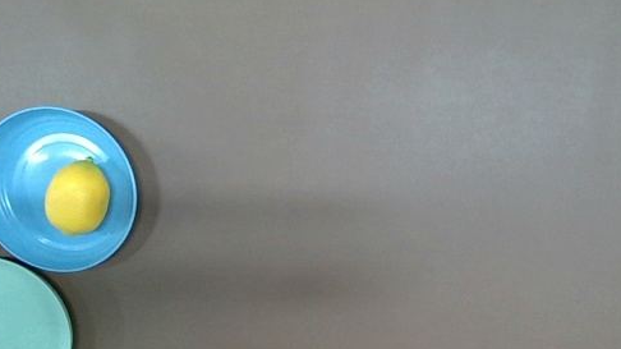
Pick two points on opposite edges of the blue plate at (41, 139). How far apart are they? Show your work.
Actual span ≈ 19.6 cm
Edge pixels: (0, 243), (109, 135)
Span in the image = √((109 - 0)² + (243 - 135)²) = 153 px
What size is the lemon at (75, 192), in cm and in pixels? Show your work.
Actual span ≈ 7.6 cm
Edge pixels: (69, 166), (85, 231)
Span in the image = √((85 - 69)² + (231 - 166)²) = 67 px
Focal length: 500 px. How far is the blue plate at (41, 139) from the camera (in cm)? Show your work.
Depth = focal length · actual span / span in the image = 500 · 19.6 / 153 = 64.1 cm
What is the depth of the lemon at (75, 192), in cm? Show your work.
Depth = focal length · actual span / span in the image = 500 · 7.6 / 67 = 56.7 cm
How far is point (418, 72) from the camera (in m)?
0.577
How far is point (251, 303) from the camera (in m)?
0.637
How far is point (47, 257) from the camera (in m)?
0.615
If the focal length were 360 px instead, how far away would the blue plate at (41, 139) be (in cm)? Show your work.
Depth = focal length · actual span / span in the image = 360 · 19.6 / 153 = 46.1 cm
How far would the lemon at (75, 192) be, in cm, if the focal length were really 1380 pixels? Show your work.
Depth = focal length · actual span / span in the image = 1380 · 7.6 / 67 = 156.5 cm
